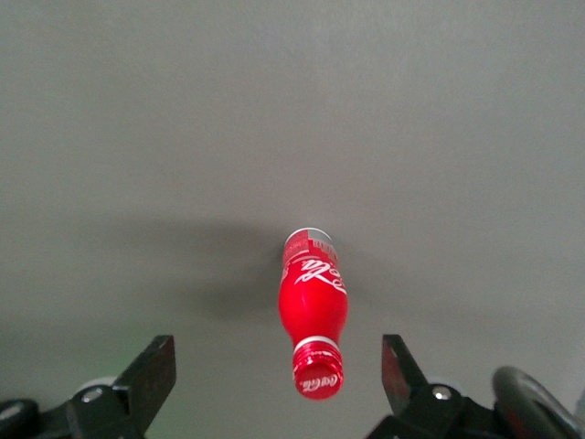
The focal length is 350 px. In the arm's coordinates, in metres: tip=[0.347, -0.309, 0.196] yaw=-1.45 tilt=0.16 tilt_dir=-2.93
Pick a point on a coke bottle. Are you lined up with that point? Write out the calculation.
Coke bottle: at (313, 296)
Spot straight below the gripper: (284, 216)
Error right in the image ≈ 0.021 m
Error up in the image ≈ -0.016 m
Image right, in the arm's axes = (cos(yaw), sin(yaw)) = (cos(-1.45), sin(-1.45)) = (0.121, -0.993)
Image up, in the arm's axes = (-sin(yaw), cos(yaw)) = (0.993, 0.121)
Move = error right × image right + error up × image up = 0.021 × (0.121, -0.993) + (-0.016) × (0.993, 0.121) = (-0.013, -0.023) m
Target = tip + move = (0.347, -0.309) + (-0.013, -0.023) = (0.334, -0.332) m
Length of the move = √((-0.013)² + (-0.023)²) = 0.026 m
Lined up (within 0.02 m)? 0.026 ≥ 0.02, so no
